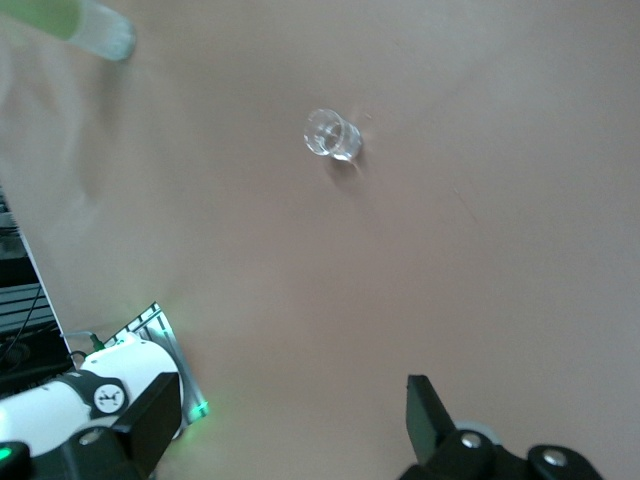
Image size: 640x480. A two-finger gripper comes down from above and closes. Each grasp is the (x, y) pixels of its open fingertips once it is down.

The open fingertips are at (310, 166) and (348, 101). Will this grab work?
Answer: Yes

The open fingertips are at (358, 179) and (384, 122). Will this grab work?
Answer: No

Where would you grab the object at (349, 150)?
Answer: [[316, 162], [349, 111]]

